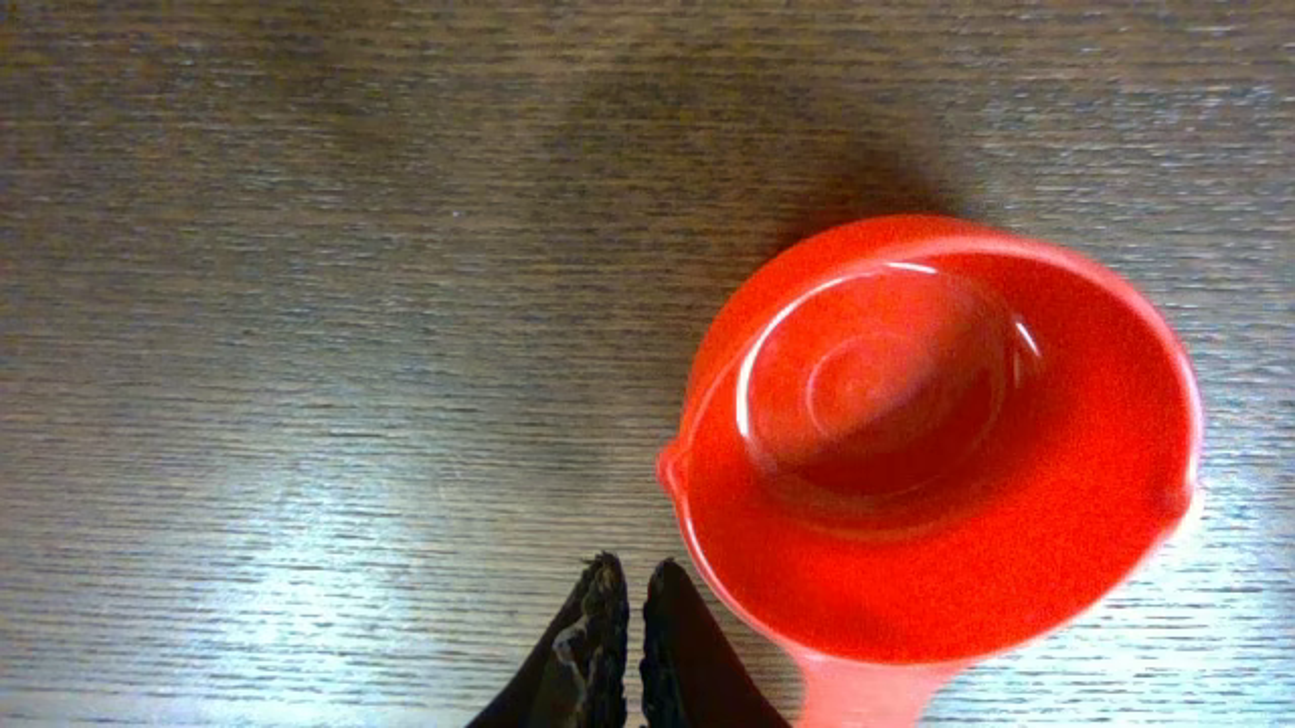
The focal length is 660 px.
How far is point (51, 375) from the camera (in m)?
0.12
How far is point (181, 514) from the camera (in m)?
0.12
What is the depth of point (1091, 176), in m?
0.09
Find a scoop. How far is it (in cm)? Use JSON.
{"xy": [927, 464], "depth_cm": 10.5}
